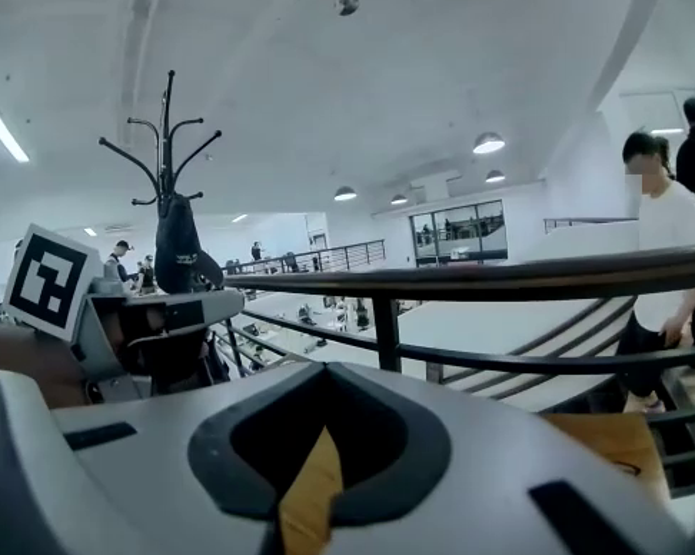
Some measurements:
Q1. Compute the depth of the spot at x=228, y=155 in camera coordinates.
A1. About 3.311 metres

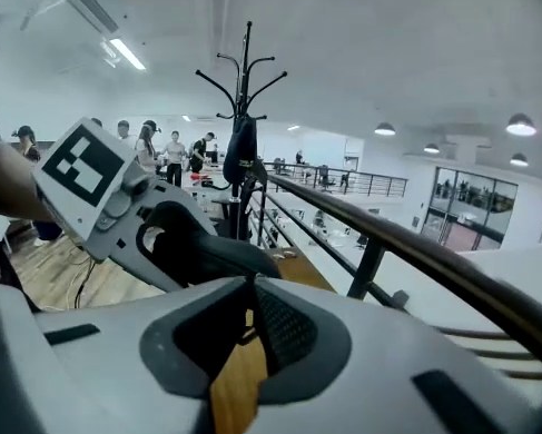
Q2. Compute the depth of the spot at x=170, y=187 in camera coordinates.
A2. About 0.174 metres

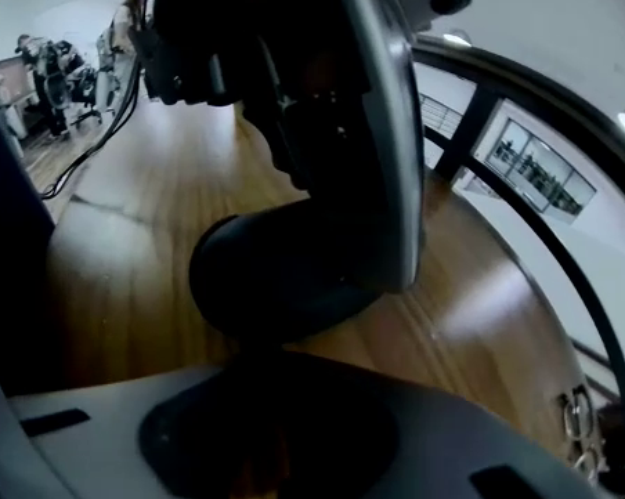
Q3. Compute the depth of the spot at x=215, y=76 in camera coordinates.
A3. About 0.070 metres

